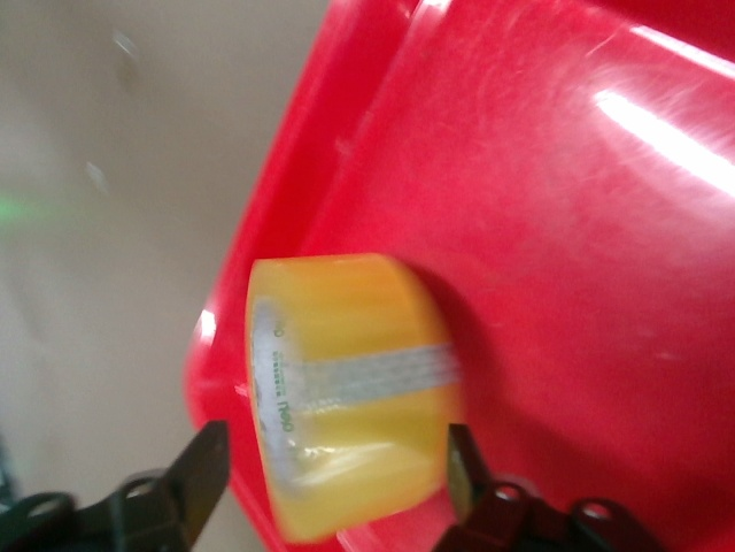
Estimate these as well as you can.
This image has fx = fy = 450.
Is it the spot at (501, 457) or the spot at (660, 47) that's closer to the camera?
It looks like the spot at (660, 47) is nearer.

Need depth of the spot at (449, 43) from the camera.
Approximately 7.6 inches.

Estimate the camera's range to the spot at (511, 415).
The depth is 7.5 inches.

How far is the spot at (614, 384) located from the spot at (660, 47)?
Best guess: 4.6 inches.

Can you tell how far the spot at (614, 384) is from the camera?
Roughly 6.5 inches.

Work out how far the spot at (386, 413) is from the camera's viewpoint.
I'd say 6.0 inches.

